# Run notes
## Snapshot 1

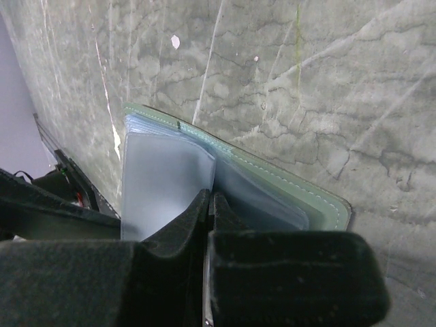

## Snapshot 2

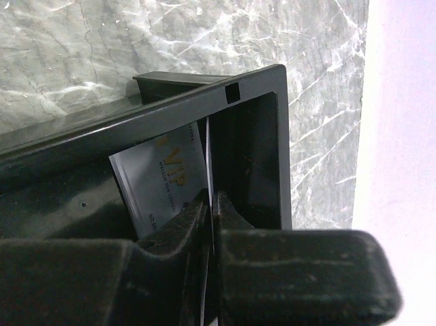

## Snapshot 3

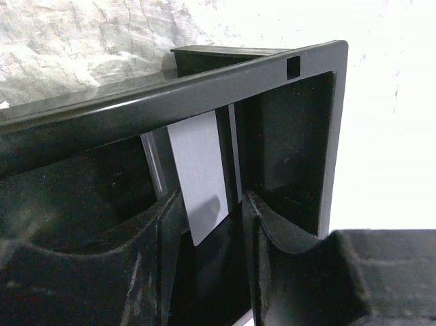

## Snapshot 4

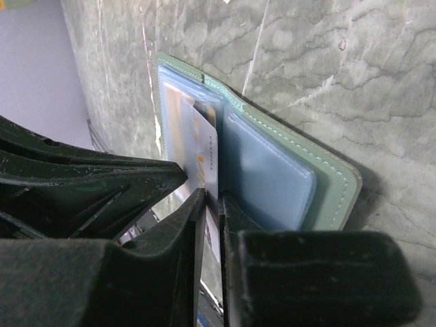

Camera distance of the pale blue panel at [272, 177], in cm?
In camera coordinates, the pale blue panel at [272, 177] has a depth of 11 centimetres.

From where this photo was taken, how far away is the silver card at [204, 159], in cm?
The distance between the lens and the silver card at [204, 159] is 14 centimetres.

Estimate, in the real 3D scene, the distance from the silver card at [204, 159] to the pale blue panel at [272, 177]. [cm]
From the silver card at [204, 159] to the pale blue panel at [272, 177] it is 5 centimetres.

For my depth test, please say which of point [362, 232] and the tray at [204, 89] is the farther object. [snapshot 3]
Of point [362, 232] and the tray at [204, 89], the more remote from the camera is the tray at [204, 89].

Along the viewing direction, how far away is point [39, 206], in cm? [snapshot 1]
Point [39, 206] has a depth from the camera of 14 centimetres.

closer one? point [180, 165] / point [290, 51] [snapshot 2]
Measured from the camera, the closer of point [180, 165] and point [290, 51] is point [180, 165].

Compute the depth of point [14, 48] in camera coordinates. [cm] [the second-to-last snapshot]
The distance between the camera and point [14, 48] comes out to 10 centimetres.

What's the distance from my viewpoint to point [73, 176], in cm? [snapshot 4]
Seen from the camera, point [73, 176] lies at a depth of 14 centimetres.

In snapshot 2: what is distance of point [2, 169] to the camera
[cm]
The camera is separated from point [2, 169] by 6 centimetres.

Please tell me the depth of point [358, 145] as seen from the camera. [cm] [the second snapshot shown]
Point [358, 145] appears at a camera distance of 39 centimetres.

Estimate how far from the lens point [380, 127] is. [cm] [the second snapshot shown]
The depth of point [380, 127] is 38 centimetres.

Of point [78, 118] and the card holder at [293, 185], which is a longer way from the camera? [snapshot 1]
Measured from the camera, the farther of point [78, 118] and the card holder at [293, 185] is point [78, 118].

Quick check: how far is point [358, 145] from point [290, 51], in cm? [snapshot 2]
The segment joining point [358, 145] and point [290, 51] has a length of 22 centimetres.

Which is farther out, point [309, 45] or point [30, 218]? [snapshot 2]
Comparing point [309, 45] with point [30, 218], the object at greater depth is point [309, 45].

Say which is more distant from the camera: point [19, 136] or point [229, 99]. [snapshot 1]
Of point [19, 136] and point [229, 99], the camera is farther from point [19, 136].

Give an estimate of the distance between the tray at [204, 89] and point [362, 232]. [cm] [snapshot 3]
The tray at [204, 89] and point [362, 232] are 5 centimetres apart.

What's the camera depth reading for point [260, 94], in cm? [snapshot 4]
The distance between the camera and point [260, 94] comes out to 12 centimetres.

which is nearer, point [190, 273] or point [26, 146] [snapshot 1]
Comparing how far point [190, 273] and point [26, 146] are from the camera, the nearer is point [190, 273].

